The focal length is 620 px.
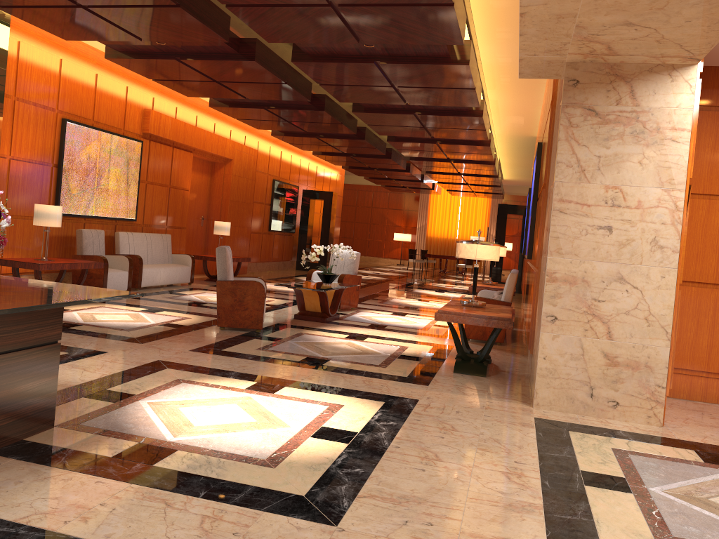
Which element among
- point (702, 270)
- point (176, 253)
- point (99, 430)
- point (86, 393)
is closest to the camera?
point (99, 430)

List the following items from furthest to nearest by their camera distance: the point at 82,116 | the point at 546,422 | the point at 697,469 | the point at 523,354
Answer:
the point at 82,116
the point at 523,354
the point at 546,422
the point at 697,469

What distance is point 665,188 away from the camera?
4691mm

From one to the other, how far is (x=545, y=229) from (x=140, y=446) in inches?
151

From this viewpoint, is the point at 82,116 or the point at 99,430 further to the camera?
the point at 82,116

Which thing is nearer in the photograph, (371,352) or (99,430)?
(99,430)

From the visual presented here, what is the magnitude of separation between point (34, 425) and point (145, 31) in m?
4.92

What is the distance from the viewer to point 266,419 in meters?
4.01

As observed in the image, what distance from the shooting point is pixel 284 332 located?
24.4ft

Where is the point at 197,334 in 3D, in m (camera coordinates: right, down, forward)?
(-1.77, 0.98, 6.80)

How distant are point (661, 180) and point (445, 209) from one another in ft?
81.8

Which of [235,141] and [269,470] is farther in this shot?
[235,141]

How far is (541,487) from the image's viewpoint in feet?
10.7

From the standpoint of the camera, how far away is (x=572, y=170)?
15.9 feet

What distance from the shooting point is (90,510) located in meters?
2.58

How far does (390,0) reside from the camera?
5368mm

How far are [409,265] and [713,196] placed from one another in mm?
24521

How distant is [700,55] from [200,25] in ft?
15.4

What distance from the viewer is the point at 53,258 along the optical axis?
868 cm

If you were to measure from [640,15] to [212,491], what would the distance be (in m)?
3.63

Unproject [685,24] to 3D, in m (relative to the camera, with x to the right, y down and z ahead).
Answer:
(2.04, -1.38, 3.89)

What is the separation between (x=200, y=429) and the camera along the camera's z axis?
3710 millimetres

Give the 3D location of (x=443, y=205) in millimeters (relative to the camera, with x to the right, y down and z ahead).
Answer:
(3987, -1837, 29567)
